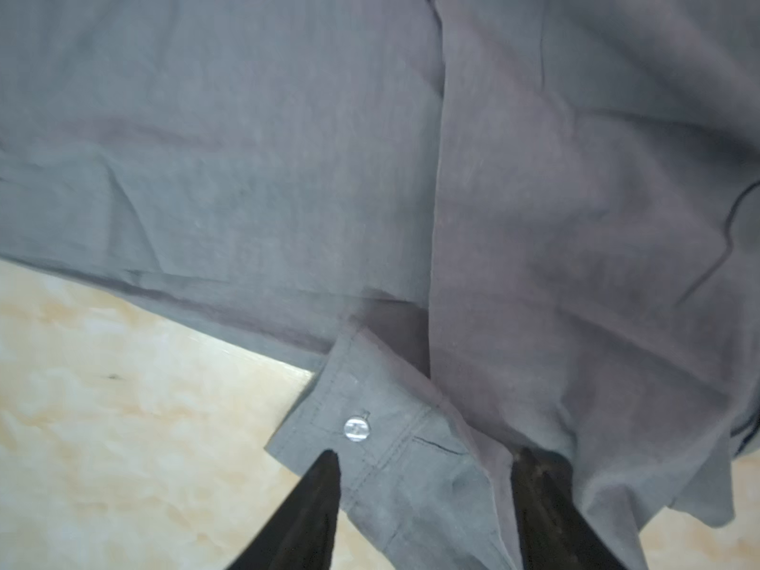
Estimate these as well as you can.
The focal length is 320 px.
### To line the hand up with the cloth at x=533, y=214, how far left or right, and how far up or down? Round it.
0.05 m right; 0.05 m up.

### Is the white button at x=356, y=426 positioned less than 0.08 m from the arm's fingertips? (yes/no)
Yes.

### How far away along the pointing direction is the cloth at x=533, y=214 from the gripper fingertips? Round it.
0.07 m.

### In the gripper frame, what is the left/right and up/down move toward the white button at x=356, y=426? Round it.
0.03 m left; 0.03 m down.

